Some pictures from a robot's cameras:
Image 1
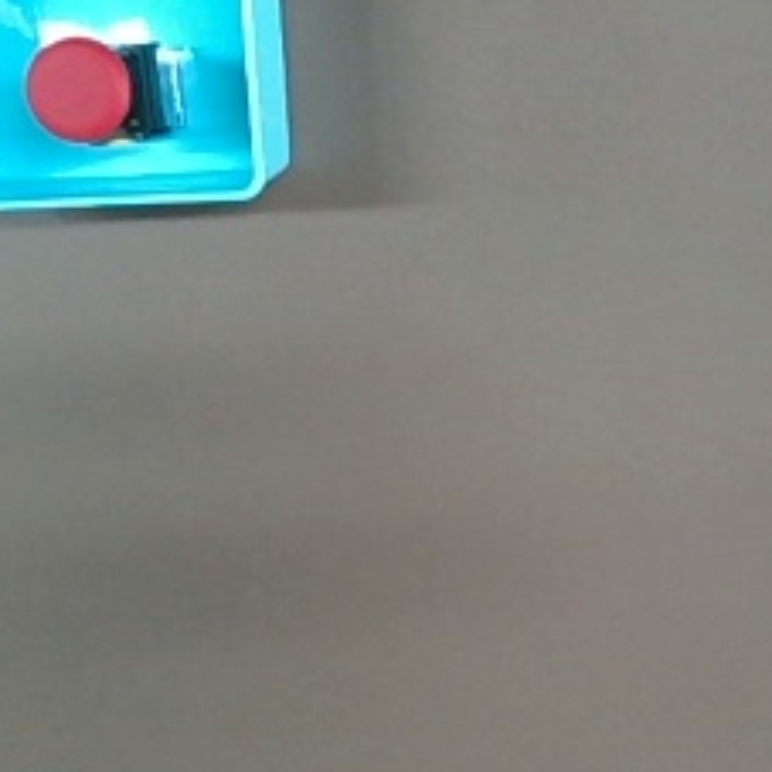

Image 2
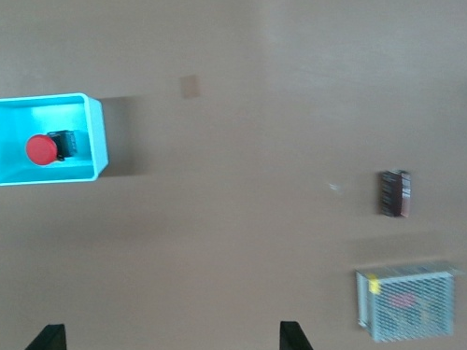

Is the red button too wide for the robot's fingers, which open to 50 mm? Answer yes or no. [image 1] No.
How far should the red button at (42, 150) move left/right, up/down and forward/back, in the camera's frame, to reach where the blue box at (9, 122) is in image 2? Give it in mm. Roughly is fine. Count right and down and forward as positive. [-70, -46, 56]
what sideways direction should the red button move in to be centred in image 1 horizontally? right
